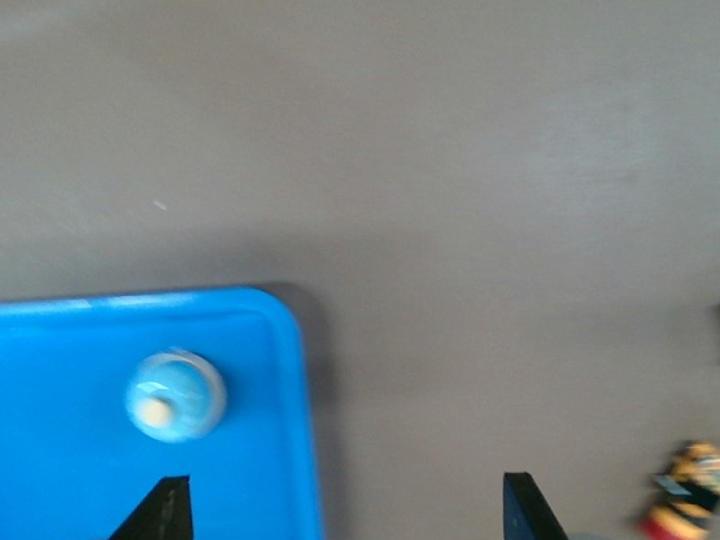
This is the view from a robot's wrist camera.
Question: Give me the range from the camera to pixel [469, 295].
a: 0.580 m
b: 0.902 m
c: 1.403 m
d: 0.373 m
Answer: d

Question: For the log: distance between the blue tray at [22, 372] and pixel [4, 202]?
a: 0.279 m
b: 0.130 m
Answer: b

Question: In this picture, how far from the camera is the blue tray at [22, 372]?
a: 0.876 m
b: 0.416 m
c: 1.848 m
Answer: b

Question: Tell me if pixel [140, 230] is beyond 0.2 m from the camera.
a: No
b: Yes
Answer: b

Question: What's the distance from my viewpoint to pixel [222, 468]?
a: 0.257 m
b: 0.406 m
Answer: b

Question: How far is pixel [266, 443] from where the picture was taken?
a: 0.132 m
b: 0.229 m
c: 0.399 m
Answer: c

